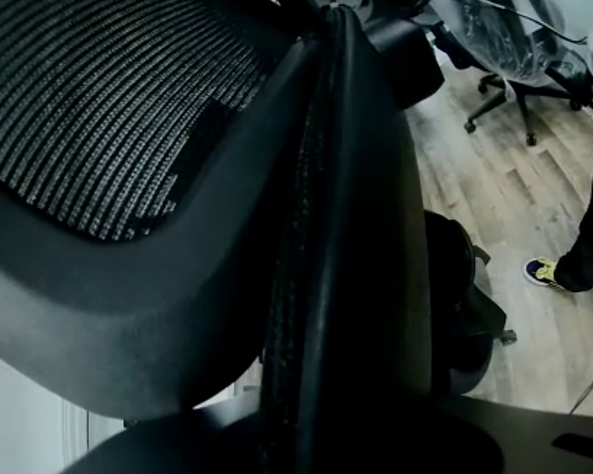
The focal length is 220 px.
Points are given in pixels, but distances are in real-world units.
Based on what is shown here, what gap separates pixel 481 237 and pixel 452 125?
827mm

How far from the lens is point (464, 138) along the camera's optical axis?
3.369 ft

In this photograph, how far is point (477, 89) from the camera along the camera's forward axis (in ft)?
3.467

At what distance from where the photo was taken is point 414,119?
1439 mm

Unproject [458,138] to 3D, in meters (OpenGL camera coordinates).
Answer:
(0.932, 0.635, -1.062)

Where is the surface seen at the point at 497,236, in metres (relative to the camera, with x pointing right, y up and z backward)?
(0.862, 0.034, -0.710)

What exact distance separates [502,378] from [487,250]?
54.7 centimetres

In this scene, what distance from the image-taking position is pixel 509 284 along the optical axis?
604 millimetres

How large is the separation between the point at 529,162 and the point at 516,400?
3.501 ft

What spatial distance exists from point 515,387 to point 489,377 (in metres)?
0.111

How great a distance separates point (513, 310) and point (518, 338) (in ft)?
0.367

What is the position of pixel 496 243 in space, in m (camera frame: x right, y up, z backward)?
(0.849, 0.001, -0.705)

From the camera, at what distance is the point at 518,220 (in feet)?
2.142

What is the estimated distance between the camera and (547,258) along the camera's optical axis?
19.91 inches

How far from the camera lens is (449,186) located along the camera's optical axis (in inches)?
39.59

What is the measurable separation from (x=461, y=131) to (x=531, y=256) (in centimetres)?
88.7

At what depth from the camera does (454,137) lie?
109.1cm

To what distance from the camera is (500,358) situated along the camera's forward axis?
51.8 cm
